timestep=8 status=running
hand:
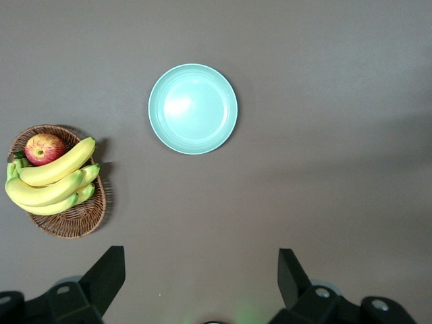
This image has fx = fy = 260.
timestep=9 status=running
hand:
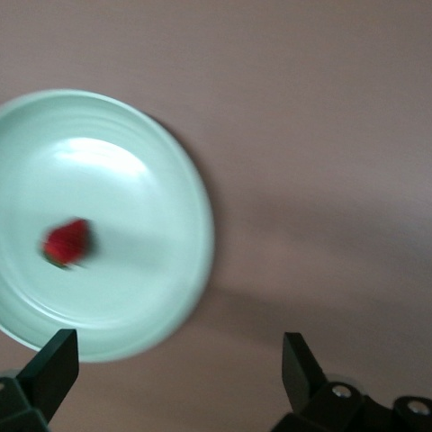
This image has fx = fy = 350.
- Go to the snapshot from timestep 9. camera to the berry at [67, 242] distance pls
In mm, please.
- About 248 mm
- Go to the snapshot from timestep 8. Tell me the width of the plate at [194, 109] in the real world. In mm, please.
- About 199 mm
